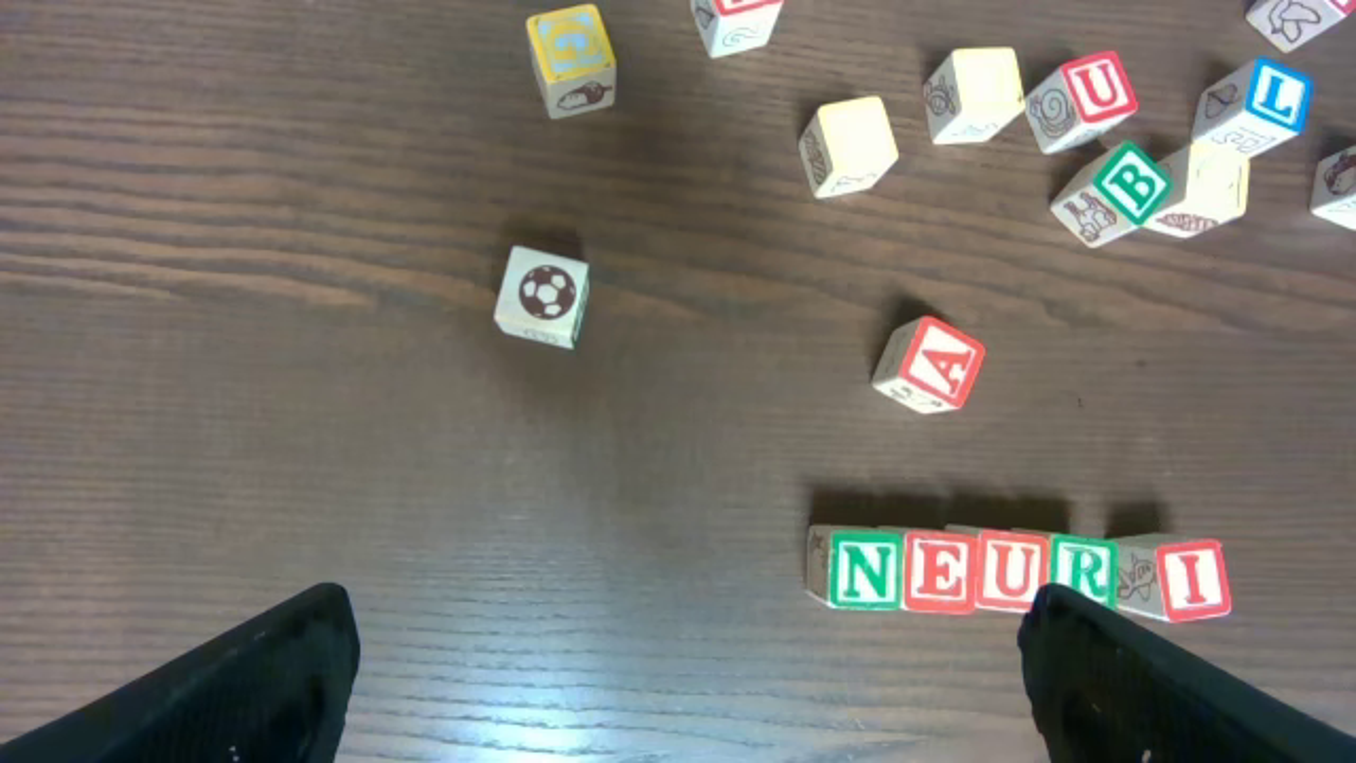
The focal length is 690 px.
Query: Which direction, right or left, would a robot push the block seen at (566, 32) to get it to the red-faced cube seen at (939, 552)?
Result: right
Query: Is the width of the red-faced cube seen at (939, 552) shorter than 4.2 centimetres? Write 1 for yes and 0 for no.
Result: 1
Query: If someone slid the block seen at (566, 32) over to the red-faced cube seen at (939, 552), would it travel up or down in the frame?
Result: down
